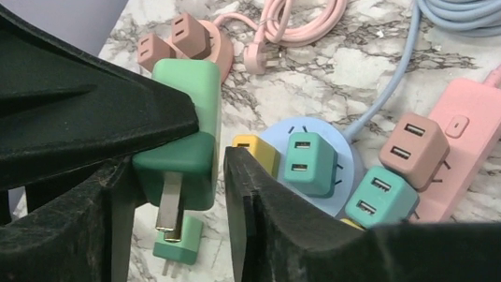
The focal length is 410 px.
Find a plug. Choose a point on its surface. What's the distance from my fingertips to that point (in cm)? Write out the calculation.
Where the fingertips would meet: pixel (182, 155), depth ~ 14.9 cm
Plug: pixel (414, 153), depth ~ 26.1 cm
Forward = object depth - fingertip depth = 26.1 - 14.9 = 11.2 cm
Right of the fingertips ~ 14.5 cm
Down from the fingertips ~ 1.3 cm
Distance = sqrt(forward**2 + right**2 + down**2) = sqrt(11.2**2 + 14.5**2 + 1.3**2) = 18.4 cm
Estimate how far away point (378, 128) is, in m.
0.36
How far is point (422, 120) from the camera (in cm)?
26.7
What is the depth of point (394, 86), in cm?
34.8
